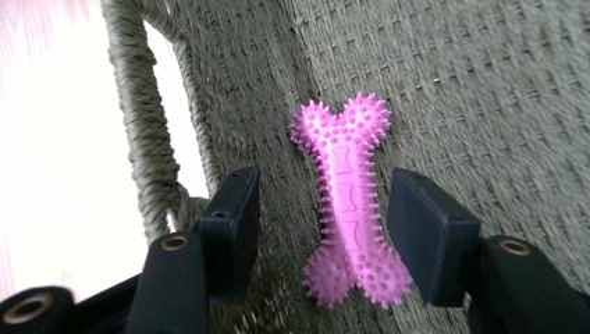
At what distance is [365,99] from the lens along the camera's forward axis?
0.561ft

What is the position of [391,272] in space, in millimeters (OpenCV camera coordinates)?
(49, 53, 153)

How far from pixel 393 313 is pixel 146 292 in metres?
0.16

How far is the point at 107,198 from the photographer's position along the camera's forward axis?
0.768 feet

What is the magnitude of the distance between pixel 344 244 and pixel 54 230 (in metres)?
0.23

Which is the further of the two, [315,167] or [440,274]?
[315,167]

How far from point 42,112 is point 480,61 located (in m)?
0.34

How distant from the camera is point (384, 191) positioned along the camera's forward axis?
0.19 m

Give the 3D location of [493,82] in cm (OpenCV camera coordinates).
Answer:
(11.8, -5.0, 17.8)

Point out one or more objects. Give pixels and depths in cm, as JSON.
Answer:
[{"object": "pink spiked bone toy", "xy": [348, 202], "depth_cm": 16.1}]

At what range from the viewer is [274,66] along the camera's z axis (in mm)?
208

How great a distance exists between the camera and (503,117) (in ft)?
0.58

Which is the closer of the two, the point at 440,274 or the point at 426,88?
the point at 440,274

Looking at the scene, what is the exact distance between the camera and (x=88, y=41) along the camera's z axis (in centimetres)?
25.5

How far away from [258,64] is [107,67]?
0.439 ft

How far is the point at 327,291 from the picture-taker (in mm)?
158

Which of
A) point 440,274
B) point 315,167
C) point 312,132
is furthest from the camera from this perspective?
point 315,167

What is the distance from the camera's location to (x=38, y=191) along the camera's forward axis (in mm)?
250
